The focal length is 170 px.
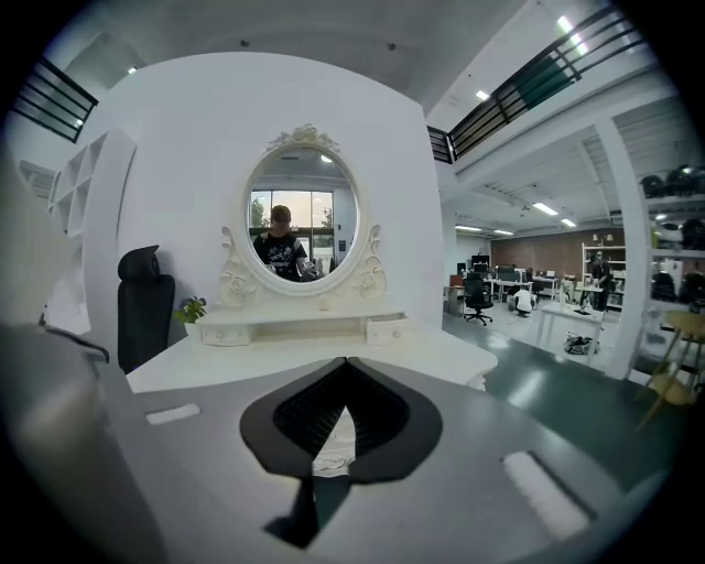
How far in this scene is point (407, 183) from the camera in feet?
2.289

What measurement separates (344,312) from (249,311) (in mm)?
348

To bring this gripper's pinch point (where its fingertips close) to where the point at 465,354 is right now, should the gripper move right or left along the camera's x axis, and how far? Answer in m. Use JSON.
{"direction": "right", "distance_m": 0.323}

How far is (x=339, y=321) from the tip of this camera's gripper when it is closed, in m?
0.490

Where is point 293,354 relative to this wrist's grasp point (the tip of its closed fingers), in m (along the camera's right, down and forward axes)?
(-0.159, 0.163, 0.332)

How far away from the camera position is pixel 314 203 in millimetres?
644

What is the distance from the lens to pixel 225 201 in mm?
527

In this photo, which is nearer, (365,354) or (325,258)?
(365,354)

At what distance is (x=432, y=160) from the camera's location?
741mm

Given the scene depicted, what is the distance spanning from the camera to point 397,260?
69.3 centimetres

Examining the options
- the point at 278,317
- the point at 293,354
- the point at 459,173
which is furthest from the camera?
the point at 459,173

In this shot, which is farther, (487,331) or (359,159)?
(487,331)

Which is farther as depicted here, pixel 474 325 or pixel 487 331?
pixel 474 325

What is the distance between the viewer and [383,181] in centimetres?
66.2

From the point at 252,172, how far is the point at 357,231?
0.479 metres

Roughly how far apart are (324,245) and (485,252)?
5727mm

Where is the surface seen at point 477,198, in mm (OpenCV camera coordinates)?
(2639, -1681, 2814)

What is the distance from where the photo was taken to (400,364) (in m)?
0.383

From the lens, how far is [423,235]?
2.396 ft

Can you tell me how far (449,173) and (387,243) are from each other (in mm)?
2883

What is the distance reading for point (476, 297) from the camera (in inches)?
128.90

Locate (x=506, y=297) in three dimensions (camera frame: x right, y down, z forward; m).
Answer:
(4.448, 0.553, 3.776)

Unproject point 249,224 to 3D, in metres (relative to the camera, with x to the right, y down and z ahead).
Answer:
(-0.392, -0.210, 0.565)

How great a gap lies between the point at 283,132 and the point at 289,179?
0.677 feet

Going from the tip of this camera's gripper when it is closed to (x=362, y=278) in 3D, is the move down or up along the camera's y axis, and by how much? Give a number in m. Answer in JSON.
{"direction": "up", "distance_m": 0.056}

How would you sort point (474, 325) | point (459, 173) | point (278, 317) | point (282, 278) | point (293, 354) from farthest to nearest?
point (474, 325) > point (459, 173) > point (282, 278) > point (278, 317) > point (293, 354)

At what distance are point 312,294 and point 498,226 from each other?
578.4 cm
